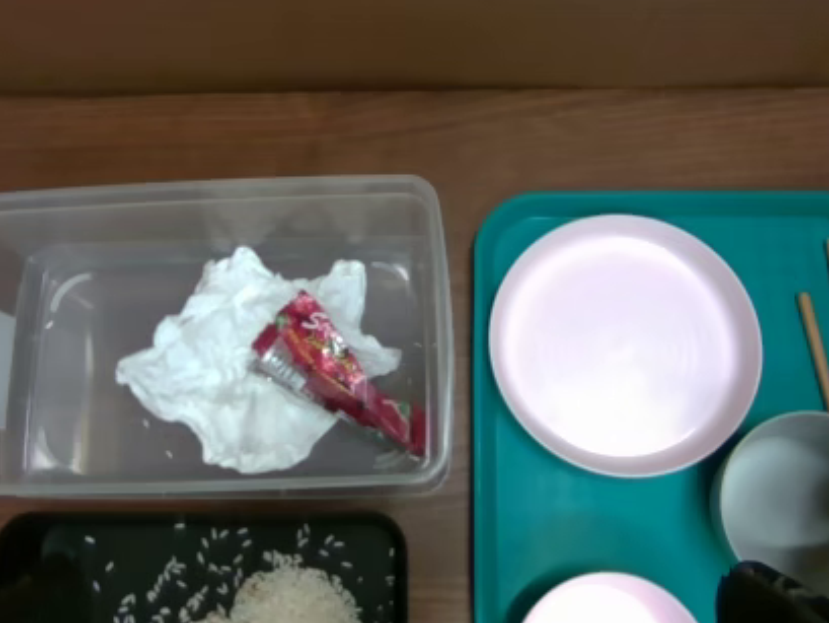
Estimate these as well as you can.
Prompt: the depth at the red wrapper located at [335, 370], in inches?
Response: Roughly 16.8 inches from the viewpoint.

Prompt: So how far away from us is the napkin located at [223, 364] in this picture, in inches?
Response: 18.0 inches from the camera.

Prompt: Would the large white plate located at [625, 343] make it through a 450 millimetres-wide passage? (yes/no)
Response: yes

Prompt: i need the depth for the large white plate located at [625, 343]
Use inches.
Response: 18.6 inches or so.

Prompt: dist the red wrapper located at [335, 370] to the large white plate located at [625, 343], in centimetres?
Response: Around 20.9 centimetres, point to point.

